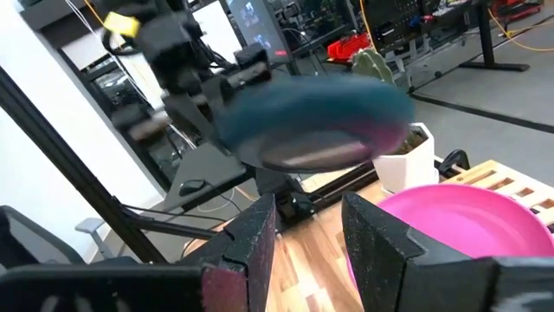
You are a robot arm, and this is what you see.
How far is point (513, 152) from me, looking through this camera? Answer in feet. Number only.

6.1

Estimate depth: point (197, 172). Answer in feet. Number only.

4.2

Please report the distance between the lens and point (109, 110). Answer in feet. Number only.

11.8

